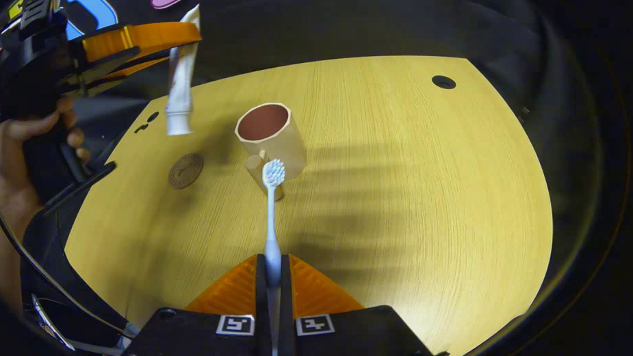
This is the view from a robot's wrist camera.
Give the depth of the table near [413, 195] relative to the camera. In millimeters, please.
254 mm
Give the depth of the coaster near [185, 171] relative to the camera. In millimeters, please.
373 mm
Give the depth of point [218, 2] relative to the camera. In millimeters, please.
282 mm
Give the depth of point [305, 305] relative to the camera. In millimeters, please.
85 mm
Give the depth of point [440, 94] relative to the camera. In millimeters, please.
339 mm
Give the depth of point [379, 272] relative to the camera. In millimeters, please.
213 mm
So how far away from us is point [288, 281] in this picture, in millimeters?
108 mm
